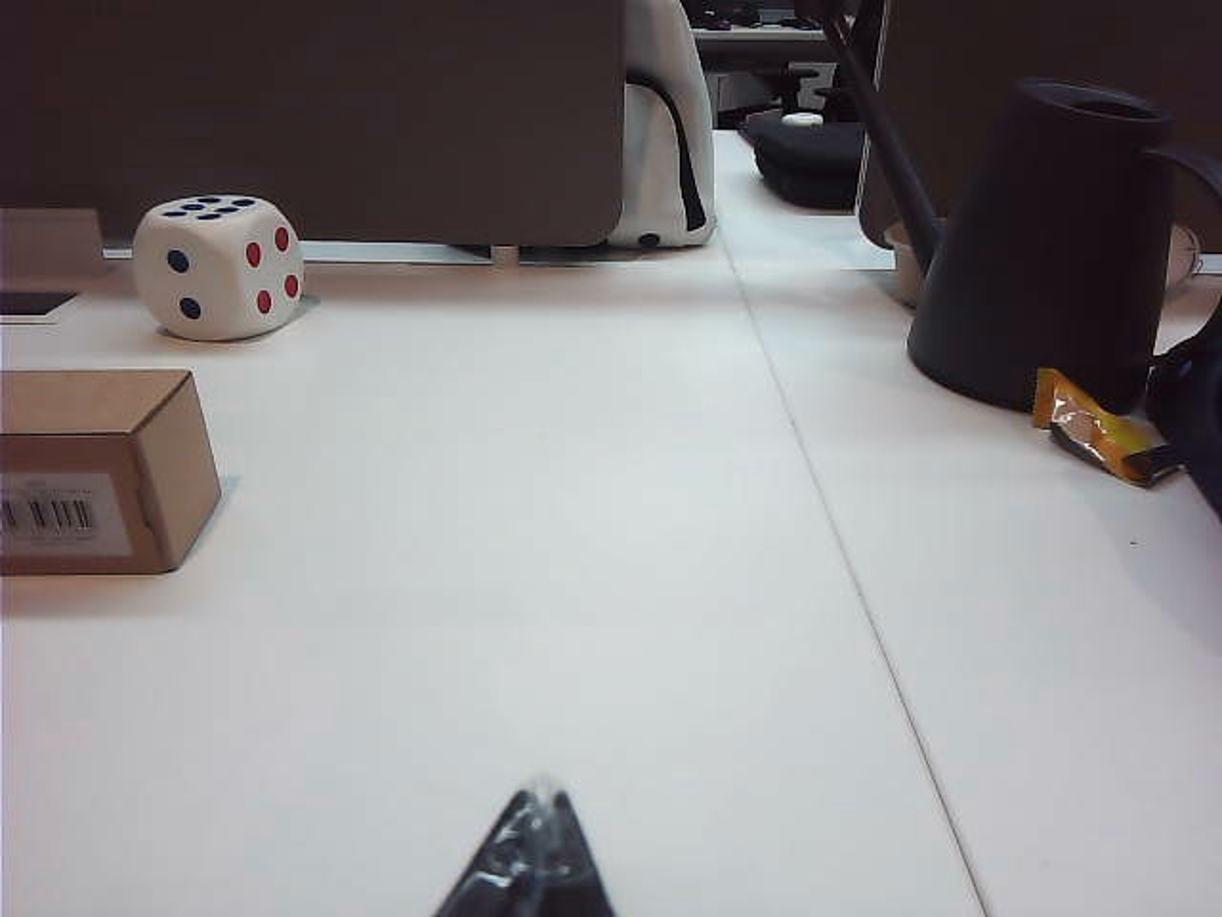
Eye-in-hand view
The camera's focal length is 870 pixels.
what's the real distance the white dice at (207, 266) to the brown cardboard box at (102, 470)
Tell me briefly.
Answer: I'd say 10.2 in.
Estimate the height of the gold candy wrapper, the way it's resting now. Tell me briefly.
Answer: Its top is 0.9 in up.
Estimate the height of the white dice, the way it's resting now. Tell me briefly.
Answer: It stands 3.1 in high.
